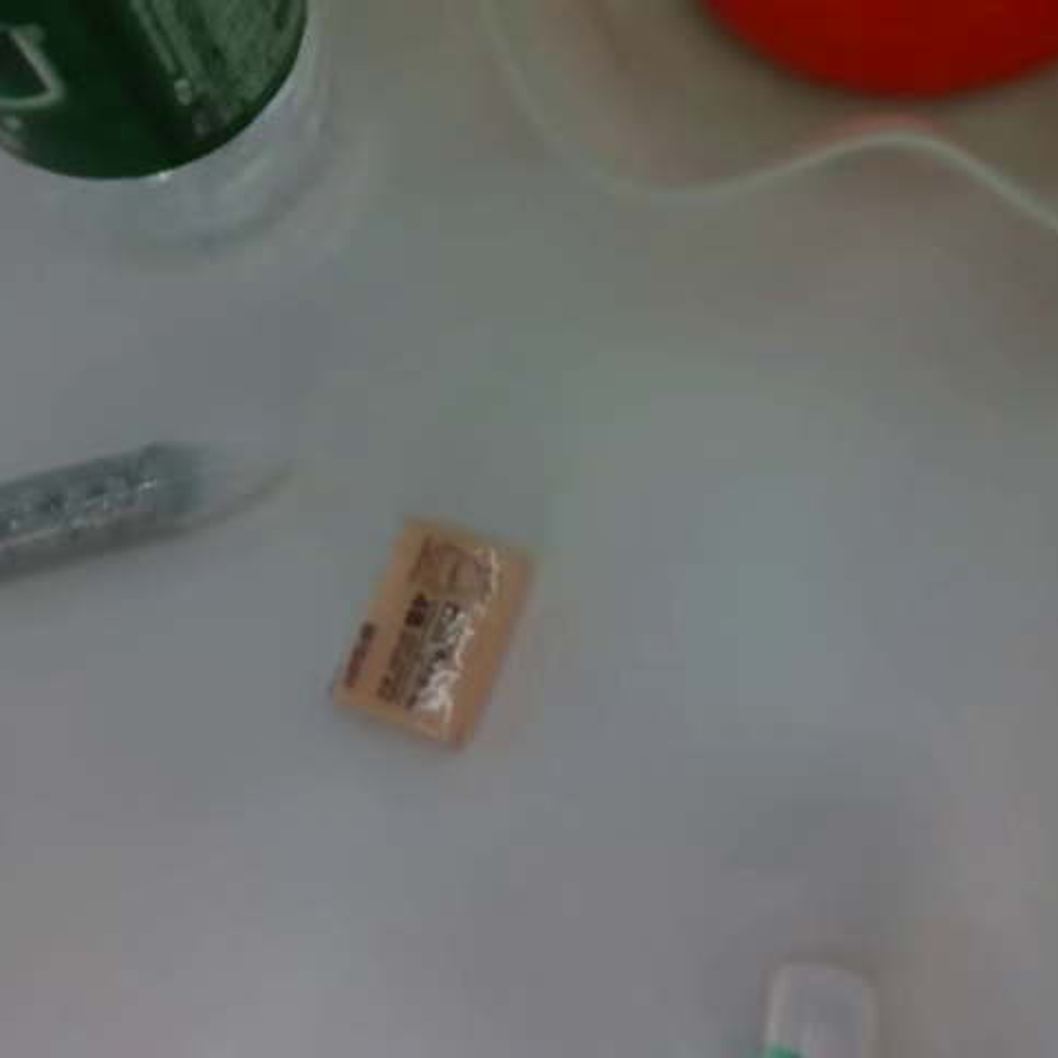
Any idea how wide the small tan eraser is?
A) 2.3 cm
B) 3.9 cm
A) 2.3 cm
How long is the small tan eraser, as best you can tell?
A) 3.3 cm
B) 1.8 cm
A) 3.3 cm
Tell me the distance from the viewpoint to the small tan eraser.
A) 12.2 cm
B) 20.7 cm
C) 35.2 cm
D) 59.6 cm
B) 20.7 cm
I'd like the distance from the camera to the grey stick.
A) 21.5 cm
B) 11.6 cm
A) 21.5 cm
